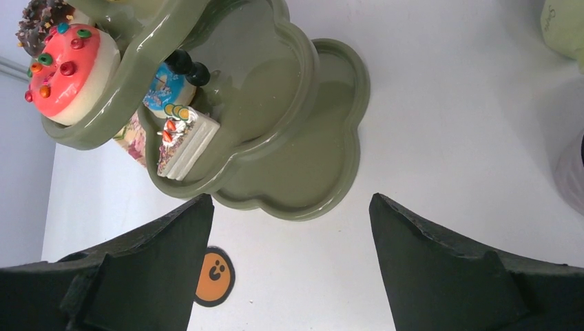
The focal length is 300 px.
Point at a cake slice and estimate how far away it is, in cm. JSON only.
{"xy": [191, 129], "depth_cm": 27.6}
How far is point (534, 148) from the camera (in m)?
0.279
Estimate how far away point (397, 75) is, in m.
0.360
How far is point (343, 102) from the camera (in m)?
0.380
